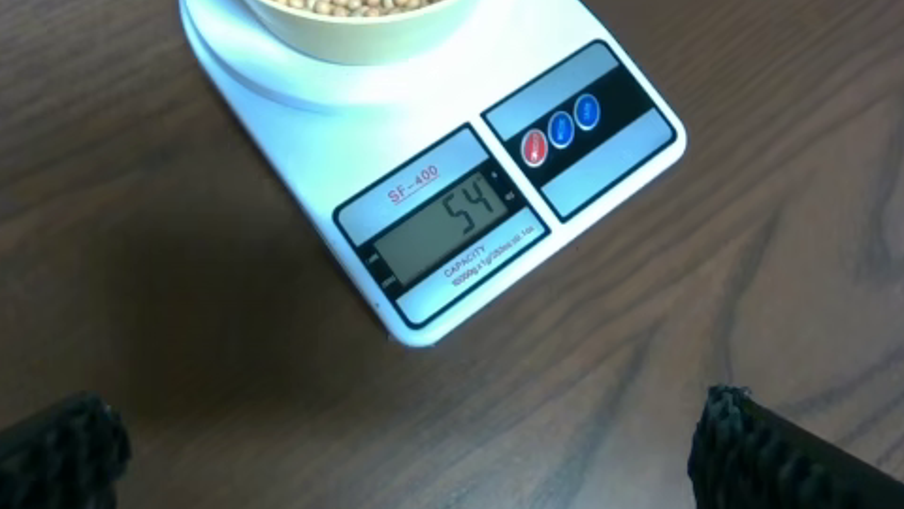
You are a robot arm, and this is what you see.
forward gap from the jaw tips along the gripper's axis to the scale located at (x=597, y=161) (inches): 6.5
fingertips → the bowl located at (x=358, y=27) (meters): 0.144
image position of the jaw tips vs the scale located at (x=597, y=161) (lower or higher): lower
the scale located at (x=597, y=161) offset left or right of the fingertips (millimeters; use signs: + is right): 76
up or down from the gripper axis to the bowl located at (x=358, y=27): up
